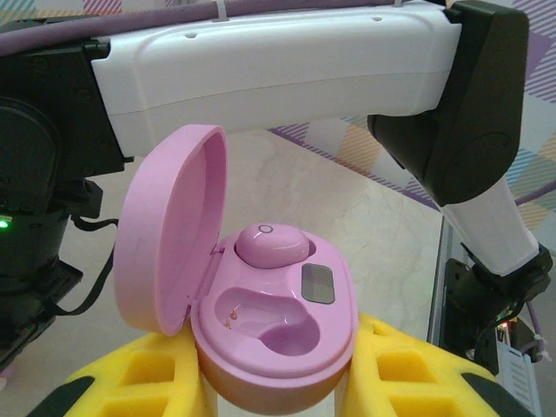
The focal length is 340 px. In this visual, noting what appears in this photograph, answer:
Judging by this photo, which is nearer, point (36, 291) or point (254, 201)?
point (36, 291)

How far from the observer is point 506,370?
16.64 inches

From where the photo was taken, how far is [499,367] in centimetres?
42.5

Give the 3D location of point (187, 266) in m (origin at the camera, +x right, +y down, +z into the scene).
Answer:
(-0.022, 0.015, 0.088)

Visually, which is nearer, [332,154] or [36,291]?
[36,291]

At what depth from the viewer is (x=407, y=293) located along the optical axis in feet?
1.598

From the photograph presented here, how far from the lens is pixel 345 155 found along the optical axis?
0.805 metres

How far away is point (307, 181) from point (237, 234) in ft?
1.870

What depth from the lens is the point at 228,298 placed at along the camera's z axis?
8.2cm

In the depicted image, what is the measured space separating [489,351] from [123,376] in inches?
19.60

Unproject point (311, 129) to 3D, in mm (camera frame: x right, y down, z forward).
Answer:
(91, -192, 814)

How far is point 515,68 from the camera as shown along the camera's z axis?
7.01 inches

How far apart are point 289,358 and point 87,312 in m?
0.347

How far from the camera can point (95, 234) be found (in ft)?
1.402

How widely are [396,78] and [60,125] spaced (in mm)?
167

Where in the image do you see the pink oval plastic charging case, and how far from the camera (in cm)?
(287, 343), 7.7 cm

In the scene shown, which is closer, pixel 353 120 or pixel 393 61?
pixel 393 61

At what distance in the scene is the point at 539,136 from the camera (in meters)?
0.622
